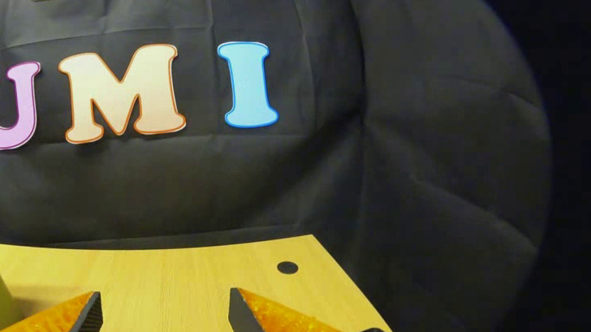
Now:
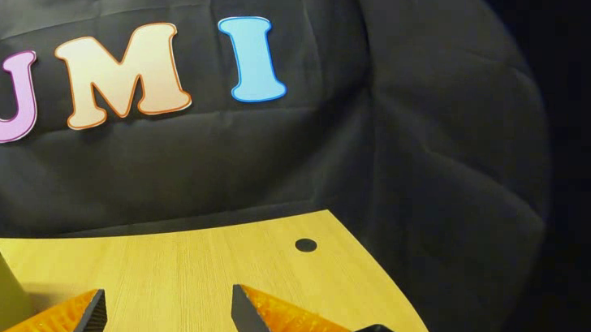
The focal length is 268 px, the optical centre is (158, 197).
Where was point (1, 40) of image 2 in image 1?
[7, 48]
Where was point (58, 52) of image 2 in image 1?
[62, 65]
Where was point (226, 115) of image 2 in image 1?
[218, 139]
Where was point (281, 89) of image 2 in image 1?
[273, 116]
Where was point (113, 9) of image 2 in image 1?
[118, 26]
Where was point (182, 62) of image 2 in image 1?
[179, 85]
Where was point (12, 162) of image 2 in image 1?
[9, 170]
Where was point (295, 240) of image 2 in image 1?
[278, 262]
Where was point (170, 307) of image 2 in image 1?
[152, 320]
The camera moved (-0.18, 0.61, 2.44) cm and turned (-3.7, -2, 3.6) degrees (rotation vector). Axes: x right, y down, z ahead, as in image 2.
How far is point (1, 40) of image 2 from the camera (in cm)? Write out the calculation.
Match in image 1: (7, 48)
Lens distortion: too large to triangulate
Estimated depth: about 54.9 cm
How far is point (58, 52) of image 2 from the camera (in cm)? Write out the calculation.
Match in image 1: (62, 65)
Lens distortion: too large to triangulate
Estimated depth: about 58.6 cm
